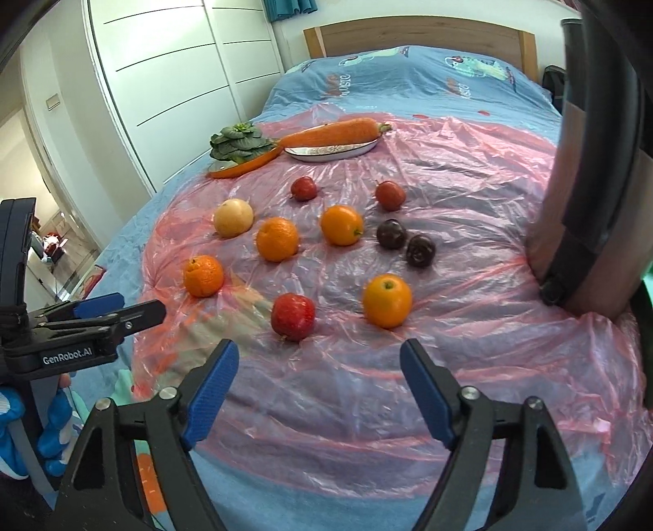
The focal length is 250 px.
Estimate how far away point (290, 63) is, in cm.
140.1
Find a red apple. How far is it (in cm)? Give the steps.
Pixel: (293, 317)
Opposite edges: (288, 340), (297, 294)
Span in the image = sqrt((297 - 288)^2 + (340 - 294)^2) = 47 px
True span ≈ 3.5 cm
Distance = focal length * true span / span in the image = 250 * 3.5 / 47 = 18.6 cm
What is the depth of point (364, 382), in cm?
14.5
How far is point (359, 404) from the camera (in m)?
0.136
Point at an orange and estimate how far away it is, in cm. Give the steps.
Pixel: (387, 301)
Opposite edges: (376, 326), (397, 276)
Span in the image = sqrt((397 - 376)^2 + (326 - 276)^2) = 54 px
True span ≈ 3.8 cm
Distance = focal length * true span / span in the image = 250 * 3.8 / 54 = 17.6 cm
